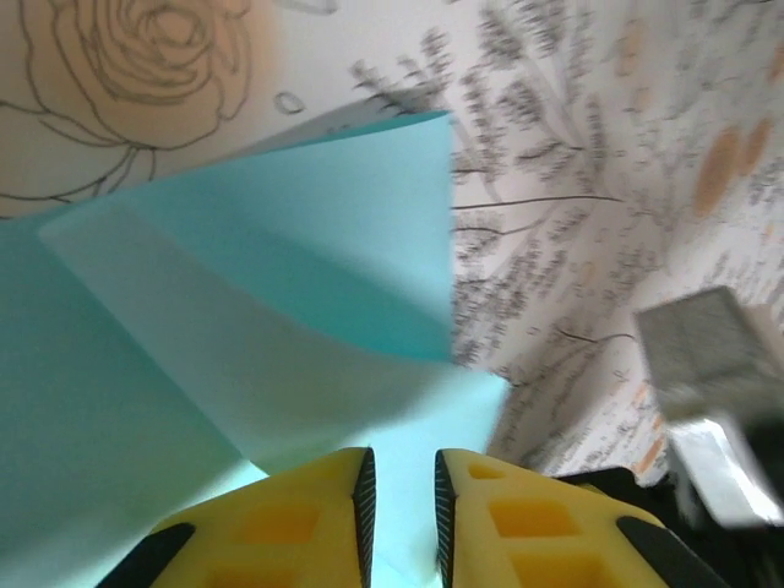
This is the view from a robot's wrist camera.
**Lateral offset, tool tip to the light blue paper at [282, 278], in mm?**
Left: 22 millimetres

**How far does the arm still need to advance before the fingertips are even with the light blue paper at [282, 278], in mm?**
8 millimetres

**If I want the jaws centered on the light blue paper at [282, 278] vertically in the wrist view, how far up or down do I go, in mm?**
Up: 38 millimetres

